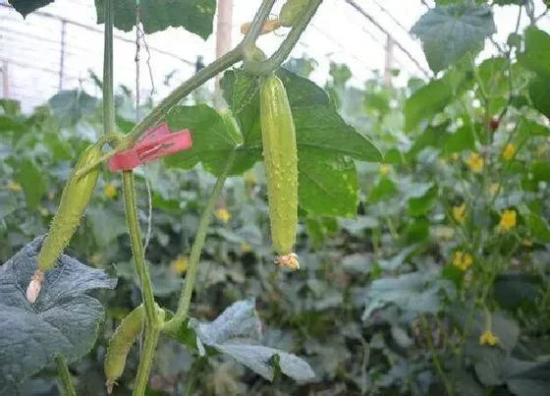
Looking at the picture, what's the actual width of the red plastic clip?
16 mm
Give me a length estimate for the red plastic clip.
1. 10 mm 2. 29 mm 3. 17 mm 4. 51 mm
4
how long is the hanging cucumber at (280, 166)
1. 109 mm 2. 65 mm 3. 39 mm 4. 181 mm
1
